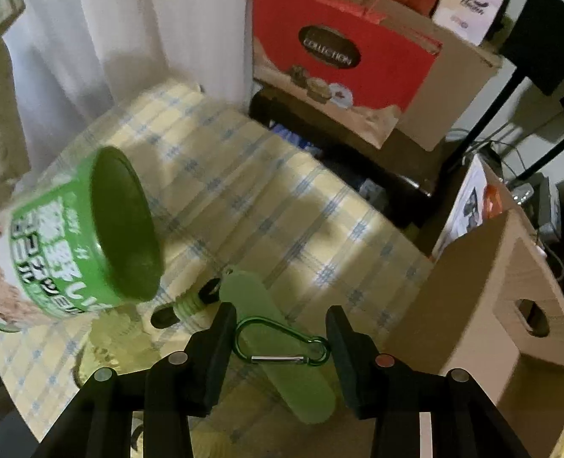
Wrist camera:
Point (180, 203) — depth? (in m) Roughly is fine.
0.20 m
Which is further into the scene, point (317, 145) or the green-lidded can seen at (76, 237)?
point (317, 145)
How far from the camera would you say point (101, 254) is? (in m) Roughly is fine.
0.10 m
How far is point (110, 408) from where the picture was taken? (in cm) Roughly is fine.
5 cm
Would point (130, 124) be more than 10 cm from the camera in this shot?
yes
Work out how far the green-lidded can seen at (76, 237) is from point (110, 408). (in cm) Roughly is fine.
8 cm
